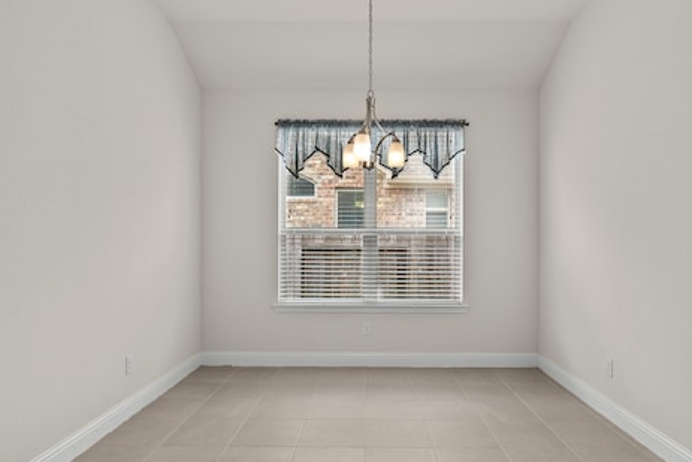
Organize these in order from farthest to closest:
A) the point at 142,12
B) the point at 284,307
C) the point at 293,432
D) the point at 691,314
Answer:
the point at 284,307 → the point at 142,12 → the point at 293,432 → the point at 691,314

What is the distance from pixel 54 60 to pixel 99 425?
2090 mm

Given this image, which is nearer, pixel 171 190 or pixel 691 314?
pixel 691 314

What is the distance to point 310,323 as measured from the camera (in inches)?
199

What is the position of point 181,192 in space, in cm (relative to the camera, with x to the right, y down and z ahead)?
(-145, -34, 460)

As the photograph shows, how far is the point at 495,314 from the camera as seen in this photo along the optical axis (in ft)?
16.4

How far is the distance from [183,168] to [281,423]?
8.13ft

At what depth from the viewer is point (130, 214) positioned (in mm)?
3589

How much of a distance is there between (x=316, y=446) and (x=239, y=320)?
232 cm

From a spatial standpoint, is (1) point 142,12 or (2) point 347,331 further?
(2) point 347,331

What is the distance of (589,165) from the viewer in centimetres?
383

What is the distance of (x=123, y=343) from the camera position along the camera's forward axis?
11.3 feet

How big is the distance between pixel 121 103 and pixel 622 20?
3.36 meters

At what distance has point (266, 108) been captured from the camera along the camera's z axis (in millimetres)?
5183

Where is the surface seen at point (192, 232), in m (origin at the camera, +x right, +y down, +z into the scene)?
(-1.45, 0.02, 4.85)

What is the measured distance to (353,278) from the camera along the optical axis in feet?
16.9

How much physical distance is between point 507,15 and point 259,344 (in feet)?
12.2

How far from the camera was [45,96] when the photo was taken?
2.67 metres

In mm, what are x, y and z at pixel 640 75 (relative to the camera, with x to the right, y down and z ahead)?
(1794, -942, 3107)

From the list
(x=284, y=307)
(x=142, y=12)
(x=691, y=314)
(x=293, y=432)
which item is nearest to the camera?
(x=691, y=314)

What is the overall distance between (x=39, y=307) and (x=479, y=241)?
3799mm

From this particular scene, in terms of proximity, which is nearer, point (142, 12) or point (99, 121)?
point (99, 121)

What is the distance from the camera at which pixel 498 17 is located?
4319mm
